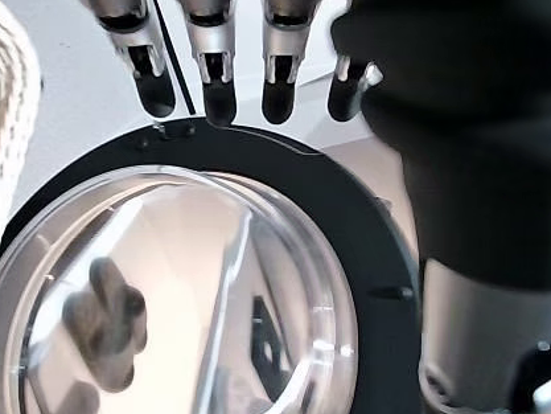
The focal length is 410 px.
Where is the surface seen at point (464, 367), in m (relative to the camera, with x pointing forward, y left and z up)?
(0.083, -0.036, -0.031)

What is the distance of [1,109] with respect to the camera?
0.875ft

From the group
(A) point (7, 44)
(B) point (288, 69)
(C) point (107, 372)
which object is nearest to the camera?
(B) point (288, 69)

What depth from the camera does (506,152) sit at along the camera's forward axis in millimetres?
59

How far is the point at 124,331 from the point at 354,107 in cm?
17.6

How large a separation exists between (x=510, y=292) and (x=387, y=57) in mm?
42

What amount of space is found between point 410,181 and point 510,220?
0.051 feet

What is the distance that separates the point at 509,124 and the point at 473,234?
19mm

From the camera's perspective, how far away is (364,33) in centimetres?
6.4

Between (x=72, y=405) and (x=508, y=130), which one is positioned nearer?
(x=508, y=130)

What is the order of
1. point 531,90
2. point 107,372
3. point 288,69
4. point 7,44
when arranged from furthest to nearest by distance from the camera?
point 7,44
point 107,372
point 288,69
point 531,90

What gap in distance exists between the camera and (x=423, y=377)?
94mm

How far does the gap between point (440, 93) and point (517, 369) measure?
0.175 feet

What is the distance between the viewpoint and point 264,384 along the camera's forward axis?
21.2cm

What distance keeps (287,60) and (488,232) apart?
0.114m

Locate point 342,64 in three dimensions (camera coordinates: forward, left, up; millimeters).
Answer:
(157, -24, 51)

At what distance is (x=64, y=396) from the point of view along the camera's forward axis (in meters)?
0.230

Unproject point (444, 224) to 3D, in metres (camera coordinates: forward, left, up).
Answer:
(0.071, -0.027, -0.003)

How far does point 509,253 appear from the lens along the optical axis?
6.7cm

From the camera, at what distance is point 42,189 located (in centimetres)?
28.2

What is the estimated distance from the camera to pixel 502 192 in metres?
0.063

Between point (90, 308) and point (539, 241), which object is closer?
point (539, 241)

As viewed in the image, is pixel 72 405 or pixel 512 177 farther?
pixel 72 405
